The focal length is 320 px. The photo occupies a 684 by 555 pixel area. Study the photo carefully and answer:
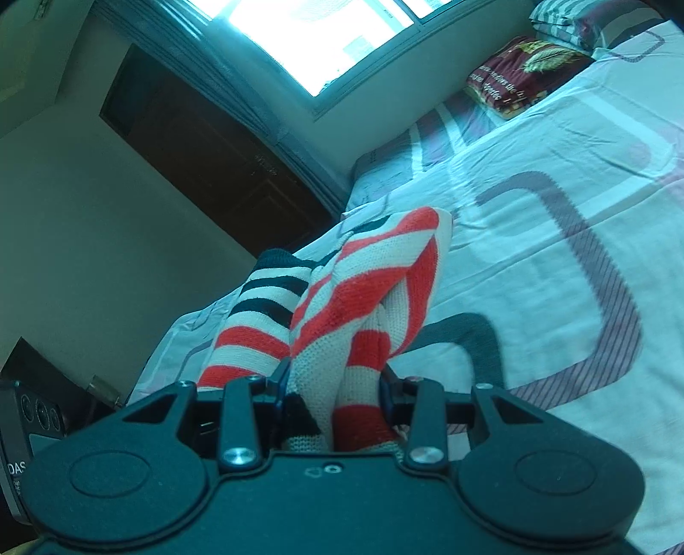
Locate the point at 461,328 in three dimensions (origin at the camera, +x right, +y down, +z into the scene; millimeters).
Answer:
(95, 28, 225)

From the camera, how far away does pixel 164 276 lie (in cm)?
195.1

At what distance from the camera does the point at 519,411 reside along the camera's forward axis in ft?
0.235

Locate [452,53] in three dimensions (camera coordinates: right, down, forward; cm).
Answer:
(62.0, -126.5, 124.8)

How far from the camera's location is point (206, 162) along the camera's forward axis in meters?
1.985

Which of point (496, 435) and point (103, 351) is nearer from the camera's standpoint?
point (496, 435)

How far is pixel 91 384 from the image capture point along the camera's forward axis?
1.274 metres

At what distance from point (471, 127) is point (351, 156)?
869mm

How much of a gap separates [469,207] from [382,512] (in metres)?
0.339

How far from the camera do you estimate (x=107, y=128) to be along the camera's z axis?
182.5 centimetres

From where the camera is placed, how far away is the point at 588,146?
0.734 ft

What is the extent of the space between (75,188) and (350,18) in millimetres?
2121

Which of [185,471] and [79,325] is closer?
[185,471]

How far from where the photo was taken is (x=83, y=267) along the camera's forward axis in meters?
1.518

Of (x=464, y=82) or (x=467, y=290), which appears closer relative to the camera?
(x=467, y=290)

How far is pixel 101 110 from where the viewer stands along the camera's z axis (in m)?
1.711

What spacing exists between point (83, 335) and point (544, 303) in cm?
203.1

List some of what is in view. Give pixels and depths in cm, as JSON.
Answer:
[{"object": "dark wooden door", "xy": [205, 150], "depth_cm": 191.7}]
